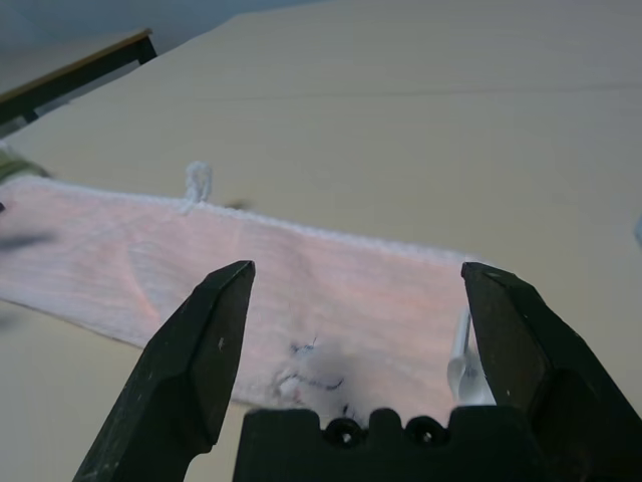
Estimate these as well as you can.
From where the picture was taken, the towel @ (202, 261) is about 26.5 cm away.
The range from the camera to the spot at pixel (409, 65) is 51.9 cm.
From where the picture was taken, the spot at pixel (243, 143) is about 42.8 cm away.
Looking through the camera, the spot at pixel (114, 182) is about 41.2 cm away.
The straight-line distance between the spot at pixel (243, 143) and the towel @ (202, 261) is 20.2 cm.
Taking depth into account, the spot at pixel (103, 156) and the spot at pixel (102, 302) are 29.8 cm apart.
